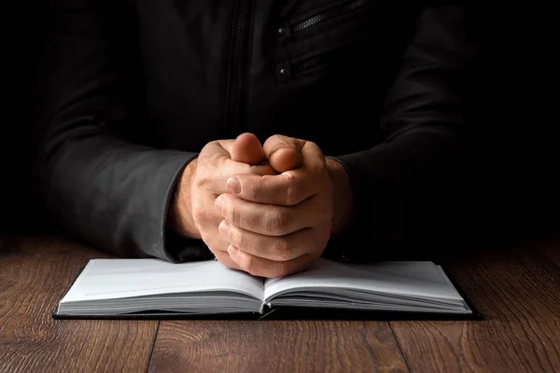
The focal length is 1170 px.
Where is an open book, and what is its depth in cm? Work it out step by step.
Position in the image: (256, 293)
Edges: (63, 298), (455, 287)
Apparent size = √((455 − 63)² + (298 − 287)²) = 392 px
True size ≈ 27.5 cm
Distance = focal length × true size / apparent size = 1170 × 27.5 / 392 = 82.1 cm
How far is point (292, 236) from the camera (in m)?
0.832
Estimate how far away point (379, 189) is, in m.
0.918
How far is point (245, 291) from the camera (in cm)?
80.8
